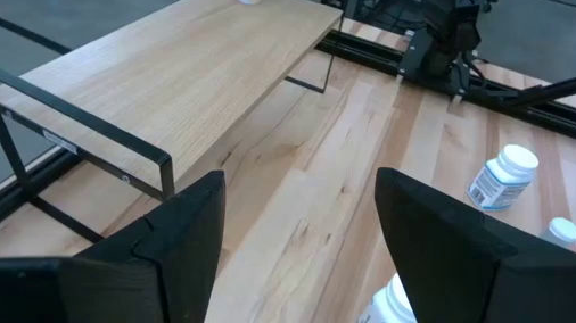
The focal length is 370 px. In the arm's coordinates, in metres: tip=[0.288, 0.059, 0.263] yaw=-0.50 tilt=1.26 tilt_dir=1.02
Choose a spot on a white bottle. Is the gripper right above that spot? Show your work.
White bottle: at (504, 176)
Spot straight below the gripper: below the image
Gap right in the image: about 0.307 m
Gap up in the image: about 0.231 m
Image right, in the arm's axes = (cos(yaw), sin(yaw)) = (cos(-0.50), sin(-0.50)) = (0.878, -0.479)
Image up, in the arm's axes = (-sin(yaw), cos(yaw)) = (0.479, 0.878)
Move = gap right * image right + gap up * image up = 0.307 * (0.878, -0.479) + 0.231 * (0.479, 0.878) = (0.380, 0.056) m
Target = tip + move = (0.288, 0.059) + (0.380, 0.056) = (0.668, 0.115) m
Distance to move = sqrt(0.380^2 + 0.056^2) = 0.384 m
Lined up (within 0.02 m)? 0.384 >= 0.02, so no
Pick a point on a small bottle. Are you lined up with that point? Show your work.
Small bottle: at (562, 233)
Spot straight below the gripper: below the image
Gap right in the image: about 0.334 m
Gap up in the image: about 0.156 m
Image right, in the arm's axes = (cos(yaw), sin(yaw)) = (cos(-0.50), sin(-0.50)) = (0.878, -0.479)
Image up, in the arm's axes = (-sin(yaw), cos(yaw)) = (0.479, 0.878)
Move = gap right * image right + gap up * image up = 0.334 * (0.878, -0.479) + 0.156 * (0.479, 0.878) = (0.368, -0.023) m
Target = tip + move = (0.288, 0.059) + (0.368, -0.023) = (0.656, 0.036) m
Distance to move = sqrt(0.368^2 + (-0.023)^2) = 0.369 m
Lined up (within 0.02 m)? 0.369 >= 0.02, so no
